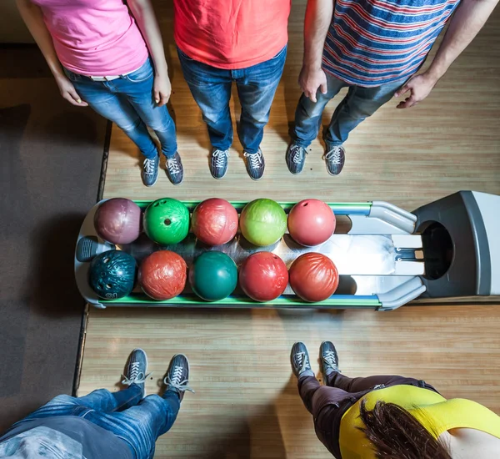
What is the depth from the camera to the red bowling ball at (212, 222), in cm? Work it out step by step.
Opposite edges: (214, 198), (214, 245)
Real size across the line of sight ≈ 19.8 cm
Apparent size = 245 - 198 = 47 px
Focal length ≈ 350 px
Depth = focal length × real size / apparent size = 350 × 19.8 / 47 = 147.4 cm
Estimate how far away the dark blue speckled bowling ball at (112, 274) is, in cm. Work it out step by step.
Opposite edges: (112, 249), (112, 299)
Real size across the line of sight ≈ 20.1 cm
Apparent size = 299 - 249 = 50 px
Depth = focal length × real size / apparent size = 350 × 20.1 / 50 = 140.7 cm
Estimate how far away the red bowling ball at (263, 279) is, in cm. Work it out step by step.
Opposite edges: (263, 251), (263, 302)
Real size across the line of sight ≈ 20.2 cm
Apparent size = 302 - 251 = 51 px
Depth = focal length × real size / apparent size = 350 × 20.2 / 51 = 138.6 cm
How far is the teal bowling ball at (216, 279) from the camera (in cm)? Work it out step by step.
Opposite edges: (213, 250), (213, 301)
Real size across the line of sight ≈ 20.4 cm
Apparent size = 301 - 250 = 51 px
Depth = focal length × real size / apparent size = 350 × 20.4 / 51 = 140.0 cm
